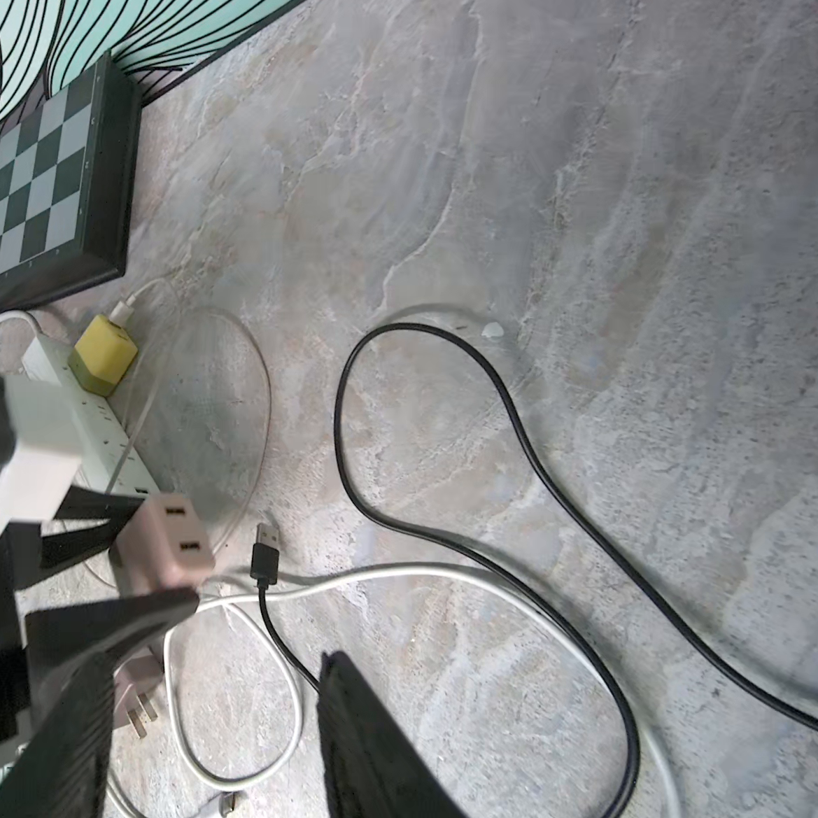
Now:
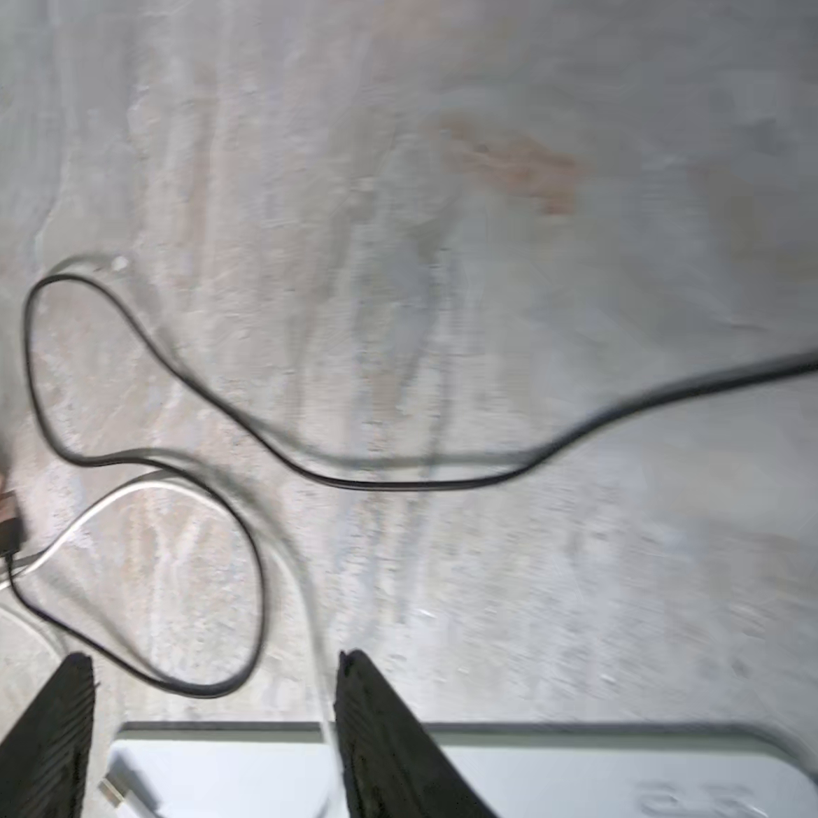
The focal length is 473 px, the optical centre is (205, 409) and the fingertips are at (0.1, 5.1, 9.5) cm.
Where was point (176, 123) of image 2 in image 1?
[626, 199]
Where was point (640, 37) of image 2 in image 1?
out of view
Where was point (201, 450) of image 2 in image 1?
[553, 573]
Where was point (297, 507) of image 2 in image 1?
[687, 699]
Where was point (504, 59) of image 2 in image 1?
out of view
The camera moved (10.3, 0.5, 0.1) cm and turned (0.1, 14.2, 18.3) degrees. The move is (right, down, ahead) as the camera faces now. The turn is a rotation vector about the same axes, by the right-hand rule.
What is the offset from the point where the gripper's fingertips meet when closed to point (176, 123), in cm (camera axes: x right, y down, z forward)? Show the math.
In image 1: (626, 199)
Lens distortion: small
Without the rotation = (626, 199) rotated by (-0.1, -14.2, -18.3) degrees = (383, 143)
Parallax in x = 383 - 176 = 207 px
Pixels from centre = 383 - 205 = 178 px
Depth = (focal length * move right - pixels from centre * move ahead) / parallax = (473 * 10.3 - 178 * 0.1) / 207 = (4871.9 - 17.8) / 207 = 4854.1 / 207 = 23.4 cm
Right of the camera ≈ -1.5 cm
Down from the camera ≈ -13.2 cm
Offset = (right, down, depth) - fingertips = (-1.5, -13.2, 23.4) - (0.1, 5.1, 9.5) = (-1.6, -18.3, 13.9) cm
Would the fingertips close on that exact spot? no
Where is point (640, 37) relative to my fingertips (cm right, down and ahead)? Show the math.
In image 1: out of view, so can't triangulate
Depth by eye ≈ 15.6 cm
Right of the camera ≈ 14.4 cm
Down from the camera ≈ -11.5 cm
Offset = (right, down, depth) - fingertips = (14.4, -11.5, 15.6) - (0.1, 5.1, 9.5) = (14.3, -16.6, 6.1) cm
Would the fingertips close on that exact spot? no
